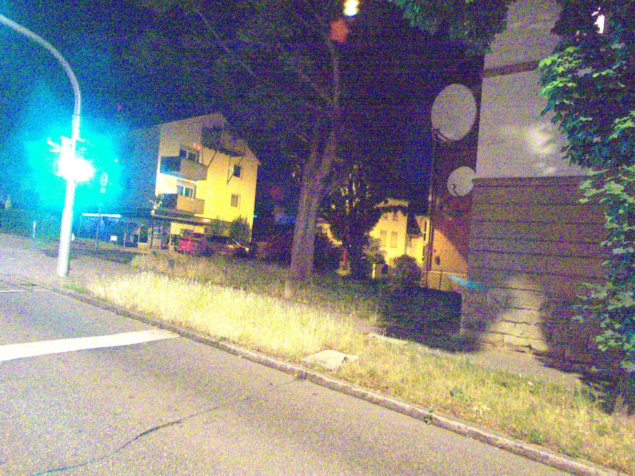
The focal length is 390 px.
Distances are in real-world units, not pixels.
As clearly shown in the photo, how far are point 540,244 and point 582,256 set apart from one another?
0.63m

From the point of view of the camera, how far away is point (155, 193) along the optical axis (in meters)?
29.7

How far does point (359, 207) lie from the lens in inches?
893

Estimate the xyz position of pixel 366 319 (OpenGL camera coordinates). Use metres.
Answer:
(1.03, -1.67, -8.18)

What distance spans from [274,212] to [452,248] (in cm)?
5166

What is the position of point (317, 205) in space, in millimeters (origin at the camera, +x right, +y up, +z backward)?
(6, 962, -12150)

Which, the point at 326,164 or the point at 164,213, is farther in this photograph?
the point at 164,213

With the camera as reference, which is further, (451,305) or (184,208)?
(184,208)

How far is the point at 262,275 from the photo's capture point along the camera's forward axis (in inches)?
498

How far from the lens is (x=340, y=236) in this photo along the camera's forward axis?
23.3 metres

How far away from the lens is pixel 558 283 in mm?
6428

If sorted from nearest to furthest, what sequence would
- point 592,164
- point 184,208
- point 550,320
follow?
1. point 592,164
2. point 550,320
3. point 184,208

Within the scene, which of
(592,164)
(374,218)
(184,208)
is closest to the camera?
(592,164)

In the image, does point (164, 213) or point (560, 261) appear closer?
point (560, 261)

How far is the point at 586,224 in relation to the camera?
629cm

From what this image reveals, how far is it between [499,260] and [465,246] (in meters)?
13.5

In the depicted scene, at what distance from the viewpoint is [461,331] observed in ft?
23.6

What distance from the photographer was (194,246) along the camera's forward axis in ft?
71.2

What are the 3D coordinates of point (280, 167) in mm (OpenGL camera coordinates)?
(-2073, 3862, -22585)

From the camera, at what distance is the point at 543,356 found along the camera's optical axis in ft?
21.3

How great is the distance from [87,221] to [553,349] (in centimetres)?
3732

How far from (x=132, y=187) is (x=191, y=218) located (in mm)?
4938

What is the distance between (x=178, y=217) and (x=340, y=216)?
15739 mm
